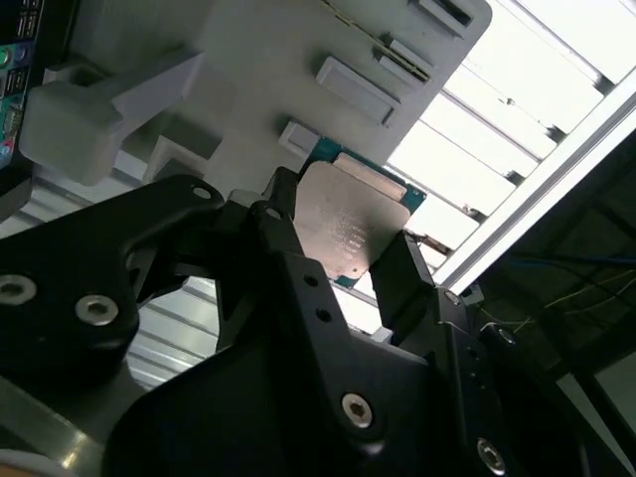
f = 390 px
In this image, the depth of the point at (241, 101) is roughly 0.26 m.
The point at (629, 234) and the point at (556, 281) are 0.26 m apart.
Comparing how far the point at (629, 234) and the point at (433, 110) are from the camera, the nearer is the point at (433, 110).
